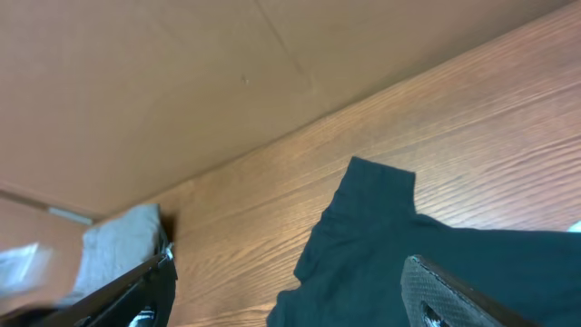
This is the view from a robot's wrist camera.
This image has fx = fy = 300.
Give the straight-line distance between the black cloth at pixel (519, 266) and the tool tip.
The gap between the jaw tips and the black cloth is about 42.7 cm.

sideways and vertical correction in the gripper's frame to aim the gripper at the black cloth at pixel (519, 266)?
Aligning the claw with the black cloth at pixel (519, 266) in the end effector's frame takes 30.0 cm right and 21.0 cm down.

